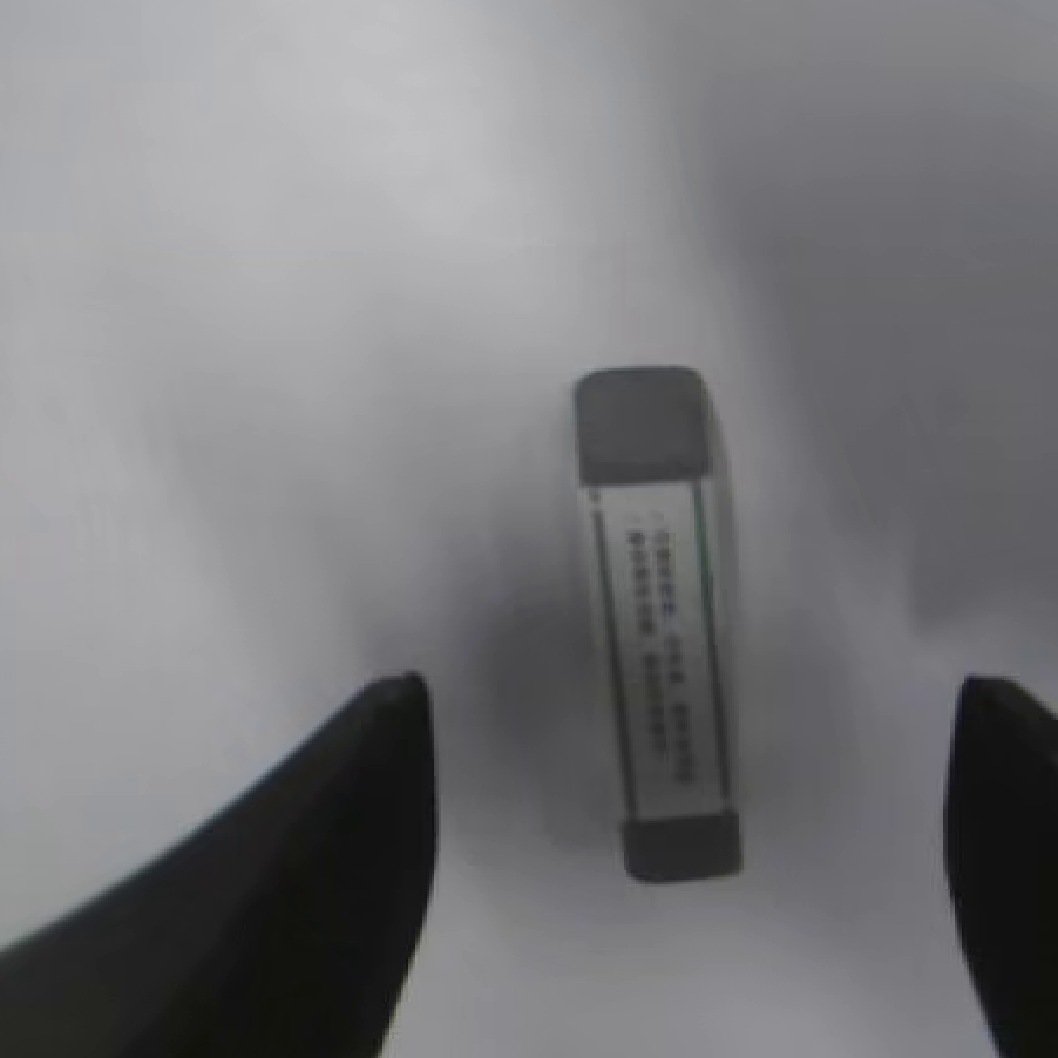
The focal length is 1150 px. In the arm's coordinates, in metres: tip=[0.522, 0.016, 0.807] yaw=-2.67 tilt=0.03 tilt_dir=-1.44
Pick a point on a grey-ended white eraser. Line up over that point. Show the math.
Grey-ended white eraser: at (646, 423)
Spot straight below the gripper: (682, 657)
Gap right in the picture ≈ -0.005 m
Gap up in the picture ≈ 0.028 m
Picture right, in the arm's axes = (cos(yaw), sin(yaw)) = (cos(-2.67), sin(-2.67)) = (-0.891, -0.454)
Picture up, in the arm's axes = (-sin(yaw), cos(yaw)) = (0.454, -0.891)
Move = gap right × picture right + gap up × picture up = -0.005 × (-0.891, -0.454) + 0.028 × (0.454, -0.891) = (0.017, -0.023) m
New position = tip + move = (0.522, 0.016) + (0.017, -0.023) = (0.539, -0.007) m
Distance to move = √(0.017² + (-0.023)²) = 0.029 m
Lined up before moving (within 0.02 m)? 0.029 ≥ 0.02, so no
